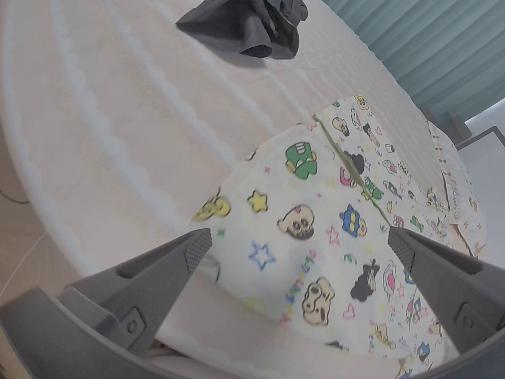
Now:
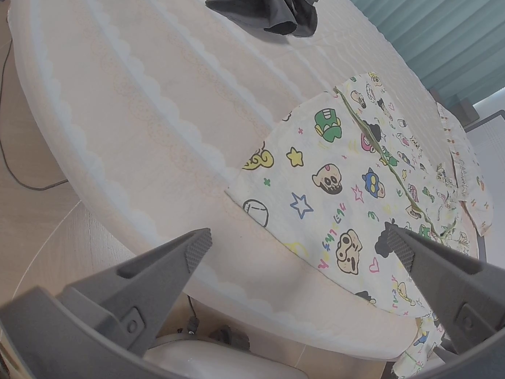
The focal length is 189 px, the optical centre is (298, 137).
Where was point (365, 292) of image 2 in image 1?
[336, 342]
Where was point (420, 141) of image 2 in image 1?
[410, 165]
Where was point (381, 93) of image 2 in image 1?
[367, 117]
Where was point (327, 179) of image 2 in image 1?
[296, 223]
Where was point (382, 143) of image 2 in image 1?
[365, 174]
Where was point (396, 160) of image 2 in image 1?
[381, 192]
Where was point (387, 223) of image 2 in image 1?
[366, 266]
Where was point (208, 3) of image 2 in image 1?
[179, 25]
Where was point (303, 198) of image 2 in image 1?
[265, 247]
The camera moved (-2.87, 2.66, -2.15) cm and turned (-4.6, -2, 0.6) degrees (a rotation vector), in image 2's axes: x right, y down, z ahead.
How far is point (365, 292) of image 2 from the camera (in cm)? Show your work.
Match in image 1: (336, 342)
Lens distortion: too large to triangulate
Depth: about 17.0 cm
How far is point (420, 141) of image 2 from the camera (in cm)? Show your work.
Match in image 1: (410, 165)
Lens distortion: too large to triangulate
Depth: about 52.5 cm
